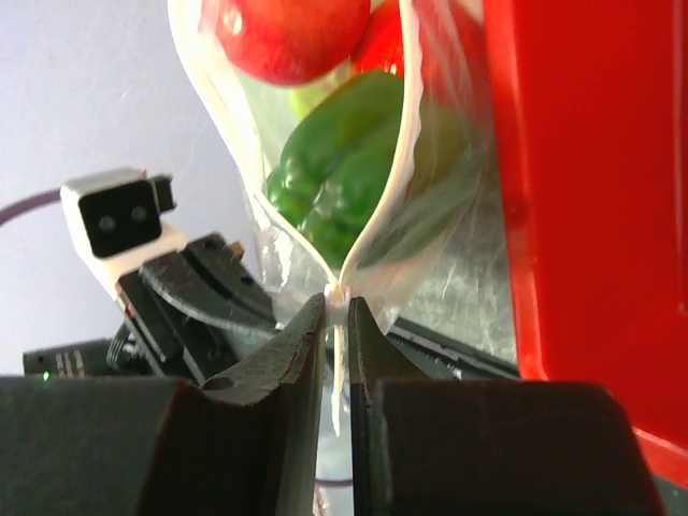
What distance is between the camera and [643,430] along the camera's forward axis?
120 millimetres

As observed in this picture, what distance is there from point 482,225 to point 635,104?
129mm

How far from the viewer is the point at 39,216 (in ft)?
2.02

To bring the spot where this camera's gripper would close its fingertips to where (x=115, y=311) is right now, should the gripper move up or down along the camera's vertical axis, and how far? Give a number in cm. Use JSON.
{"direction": "down", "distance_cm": 7.0}

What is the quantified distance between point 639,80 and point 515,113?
0.174 ft

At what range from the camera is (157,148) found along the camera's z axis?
67.5 cm

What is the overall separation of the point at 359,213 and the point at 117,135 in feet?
2.12

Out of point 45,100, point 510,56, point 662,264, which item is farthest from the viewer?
point 45,100

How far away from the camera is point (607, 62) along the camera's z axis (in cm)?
14.1

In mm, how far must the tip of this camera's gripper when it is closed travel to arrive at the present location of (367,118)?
69

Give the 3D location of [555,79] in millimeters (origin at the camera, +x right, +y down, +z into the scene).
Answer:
(65, -56, 133)

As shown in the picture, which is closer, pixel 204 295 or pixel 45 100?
pixel 204 295

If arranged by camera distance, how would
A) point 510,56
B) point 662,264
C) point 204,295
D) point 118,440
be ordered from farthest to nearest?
point 204,295, point 662,264, point 510,56, point 118,440

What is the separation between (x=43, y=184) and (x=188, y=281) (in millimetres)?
551

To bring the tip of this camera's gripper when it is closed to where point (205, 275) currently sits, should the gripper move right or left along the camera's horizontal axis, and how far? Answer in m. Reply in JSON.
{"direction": "left", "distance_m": 0.075}

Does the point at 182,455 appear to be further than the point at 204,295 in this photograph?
No

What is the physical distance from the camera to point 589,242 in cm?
14.8

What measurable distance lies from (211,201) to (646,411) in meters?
0.69

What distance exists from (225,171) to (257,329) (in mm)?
581

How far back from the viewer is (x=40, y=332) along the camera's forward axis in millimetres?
630

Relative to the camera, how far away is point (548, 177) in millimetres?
138

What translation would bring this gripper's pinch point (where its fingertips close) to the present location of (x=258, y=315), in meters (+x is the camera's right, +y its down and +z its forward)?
(-0.041, 0.011, 0.060)

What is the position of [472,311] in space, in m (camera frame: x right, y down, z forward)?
(0.085, 0.039, 0.301)

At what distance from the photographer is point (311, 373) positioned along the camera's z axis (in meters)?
0.11

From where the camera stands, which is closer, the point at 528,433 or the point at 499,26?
the point at 528,433

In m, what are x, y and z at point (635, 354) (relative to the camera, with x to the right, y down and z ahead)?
(0.103, 0.036, 0.152)

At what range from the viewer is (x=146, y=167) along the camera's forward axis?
0.67 meters
